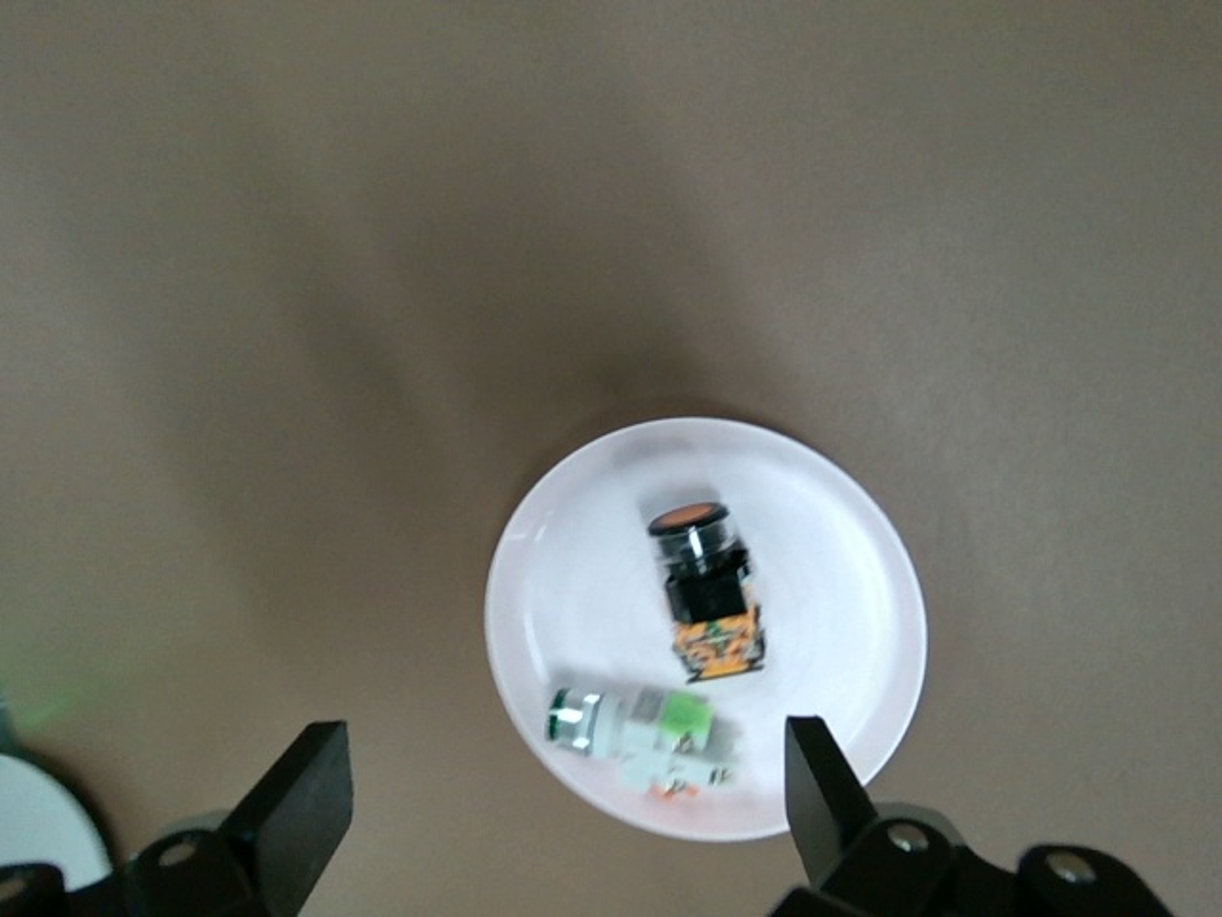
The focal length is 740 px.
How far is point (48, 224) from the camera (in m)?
0.374
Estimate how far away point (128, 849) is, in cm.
42.3
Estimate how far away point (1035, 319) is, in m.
0.279
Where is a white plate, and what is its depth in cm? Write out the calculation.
Position in the image: (575, 610)
Endpoints: (522, 737), (884, 517)
Size in the image = √((884 - 522)² + (737 - 517)²) = 424 px
Real size ≈ 18.5 cm
Distance = focal length × real size / size in the image = 740 × 18.5 / 424 = 32.3 cm
